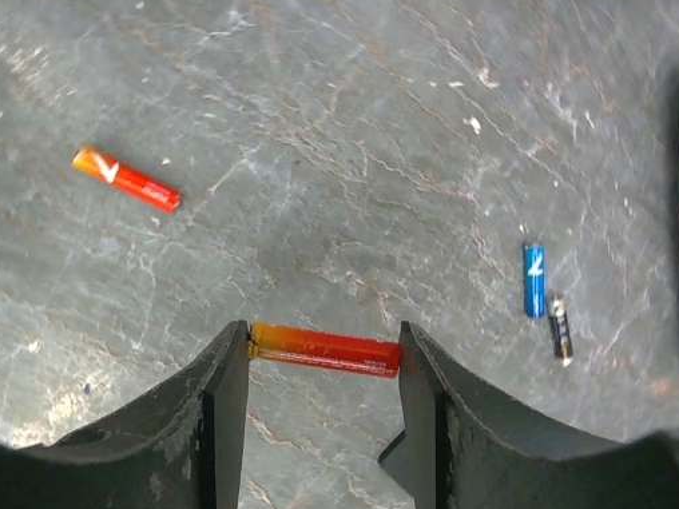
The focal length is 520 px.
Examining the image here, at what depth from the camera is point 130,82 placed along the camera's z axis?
21.5cm

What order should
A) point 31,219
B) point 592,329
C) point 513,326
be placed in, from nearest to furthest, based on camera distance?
point 31,219, point 513,326, point 592,329

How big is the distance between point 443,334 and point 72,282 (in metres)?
0.19

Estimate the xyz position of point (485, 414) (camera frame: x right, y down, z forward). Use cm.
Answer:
(2.3, 2.6, 8.3)

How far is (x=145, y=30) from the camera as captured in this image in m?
0.21

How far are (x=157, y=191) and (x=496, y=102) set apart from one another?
0.18 m

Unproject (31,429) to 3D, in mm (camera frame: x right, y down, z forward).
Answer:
(-134, 76, 221)

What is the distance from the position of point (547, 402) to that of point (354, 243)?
0.544 ft

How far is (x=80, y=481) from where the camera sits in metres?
0.04

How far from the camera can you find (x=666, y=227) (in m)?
0.33

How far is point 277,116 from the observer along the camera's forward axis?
23.8cm

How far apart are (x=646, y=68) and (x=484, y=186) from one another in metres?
0.13

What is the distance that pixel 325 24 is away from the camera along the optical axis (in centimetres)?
24.0

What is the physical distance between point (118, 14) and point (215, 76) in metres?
0.04

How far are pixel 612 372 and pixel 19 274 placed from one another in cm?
33.9

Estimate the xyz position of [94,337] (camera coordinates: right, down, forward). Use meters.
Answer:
(-0.107, 0.036, 0.224)

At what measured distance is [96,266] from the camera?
22.1cm

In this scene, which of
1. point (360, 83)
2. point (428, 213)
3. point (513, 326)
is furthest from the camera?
point (513, 326)

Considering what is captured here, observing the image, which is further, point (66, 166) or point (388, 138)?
point (388, 138)

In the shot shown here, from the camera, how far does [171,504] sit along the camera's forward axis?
0.232ft

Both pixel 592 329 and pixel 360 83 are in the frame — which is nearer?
pixel 360 83

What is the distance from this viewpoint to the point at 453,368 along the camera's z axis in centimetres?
10.6

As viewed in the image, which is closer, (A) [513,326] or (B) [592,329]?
(A) [513,326]
